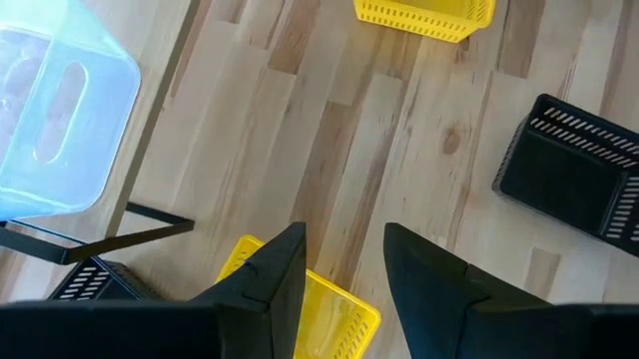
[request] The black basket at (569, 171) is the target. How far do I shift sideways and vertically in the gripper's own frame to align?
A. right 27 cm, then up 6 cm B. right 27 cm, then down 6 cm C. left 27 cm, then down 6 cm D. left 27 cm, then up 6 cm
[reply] B. right 27 cm, then down 6 cm
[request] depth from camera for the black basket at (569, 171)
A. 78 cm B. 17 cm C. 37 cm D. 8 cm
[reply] C. 37 cm
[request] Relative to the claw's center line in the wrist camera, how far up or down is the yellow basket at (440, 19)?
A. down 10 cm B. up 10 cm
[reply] B. up 10 cm
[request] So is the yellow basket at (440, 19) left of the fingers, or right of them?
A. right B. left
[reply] A. right
